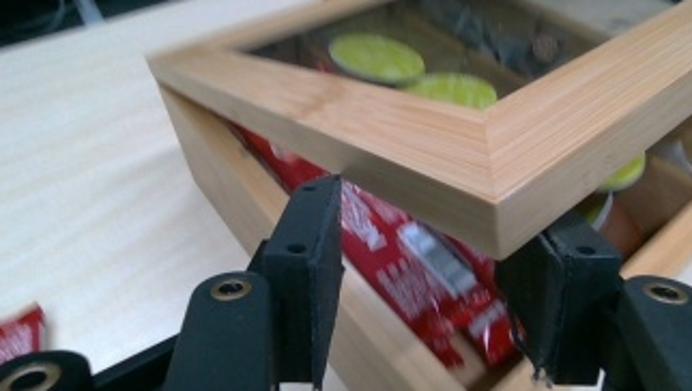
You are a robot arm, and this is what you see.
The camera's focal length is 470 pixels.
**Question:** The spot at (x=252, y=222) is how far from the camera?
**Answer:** approximately 0.211 meters

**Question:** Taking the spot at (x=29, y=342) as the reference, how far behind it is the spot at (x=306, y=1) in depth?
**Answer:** approximately 0.252 meters

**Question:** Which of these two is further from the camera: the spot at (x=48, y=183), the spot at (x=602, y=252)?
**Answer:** the spot at (x=48, y=183)

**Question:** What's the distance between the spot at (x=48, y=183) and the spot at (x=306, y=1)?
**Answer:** approximately 0.293 meters

